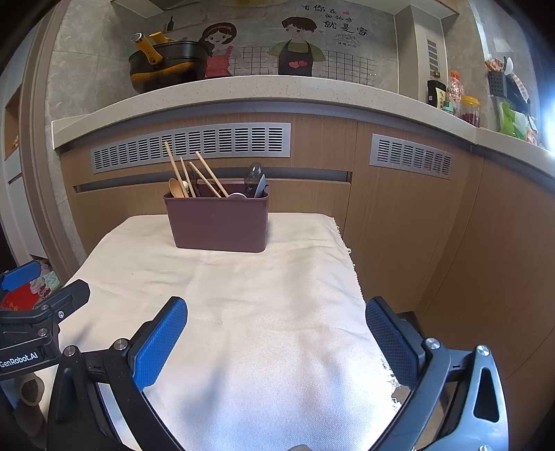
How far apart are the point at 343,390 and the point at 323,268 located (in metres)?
0.197

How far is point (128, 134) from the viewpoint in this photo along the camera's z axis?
0.413 metres

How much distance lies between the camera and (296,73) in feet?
2.558

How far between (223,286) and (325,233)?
228mm

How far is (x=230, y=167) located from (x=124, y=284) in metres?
0.337

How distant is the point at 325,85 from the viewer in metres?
0.354

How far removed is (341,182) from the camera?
0.488m

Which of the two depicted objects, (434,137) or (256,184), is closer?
(256,184)

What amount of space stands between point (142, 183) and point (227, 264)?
372 mm

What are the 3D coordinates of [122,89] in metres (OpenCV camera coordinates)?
(-0.746, -0.711, 0.650)

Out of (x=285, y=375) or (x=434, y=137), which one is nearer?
(x=285, y=375)

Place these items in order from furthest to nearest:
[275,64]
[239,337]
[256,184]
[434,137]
[275,64], [434,137], [256,184], [239,337]

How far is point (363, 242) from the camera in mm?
563

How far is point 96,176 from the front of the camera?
0.461m

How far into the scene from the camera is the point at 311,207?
516 mm

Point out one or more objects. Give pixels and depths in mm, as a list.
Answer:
- wooden spoon (176, 188): 359 mm

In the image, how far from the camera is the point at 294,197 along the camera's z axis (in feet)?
1.657

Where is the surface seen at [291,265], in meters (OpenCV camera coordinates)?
(0.026, 0.049, 0.342)
